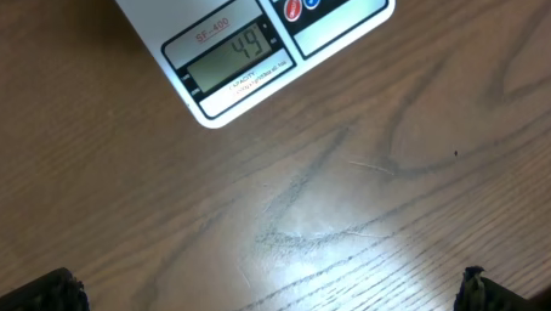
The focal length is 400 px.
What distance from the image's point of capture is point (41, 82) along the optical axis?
0.845 ft

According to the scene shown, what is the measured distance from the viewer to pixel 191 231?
0.904 feet

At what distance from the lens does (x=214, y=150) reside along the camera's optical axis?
0.890ft

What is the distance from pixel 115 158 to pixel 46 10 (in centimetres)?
10.5

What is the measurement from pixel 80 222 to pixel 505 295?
10.33 inches

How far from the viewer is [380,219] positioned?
11.26 inches

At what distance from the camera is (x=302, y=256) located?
284mm

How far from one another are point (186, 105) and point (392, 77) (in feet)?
0.47

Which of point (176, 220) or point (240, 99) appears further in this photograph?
point (176, 220)

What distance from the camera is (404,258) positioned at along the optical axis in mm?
290

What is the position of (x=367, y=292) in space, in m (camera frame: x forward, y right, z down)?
(0.290, 0.068, 0.101)

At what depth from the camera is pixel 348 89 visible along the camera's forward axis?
0.28 m

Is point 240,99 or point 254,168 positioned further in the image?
point 254,168

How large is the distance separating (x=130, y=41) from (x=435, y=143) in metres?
0.22

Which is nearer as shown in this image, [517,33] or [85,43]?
[85,43]

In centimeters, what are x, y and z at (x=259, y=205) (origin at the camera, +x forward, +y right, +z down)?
(27.8, -1.2, 3.6)

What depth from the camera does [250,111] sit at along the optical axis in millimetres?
271

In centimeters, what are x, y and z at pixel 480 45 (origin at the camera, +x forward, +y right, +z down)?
(27.9, 14.5, -7.8)

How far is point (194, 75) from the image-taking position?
247mm

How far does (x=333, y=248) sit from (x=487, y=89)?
15.9 centimetres

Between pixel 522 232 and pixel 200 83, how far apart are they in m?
0.26
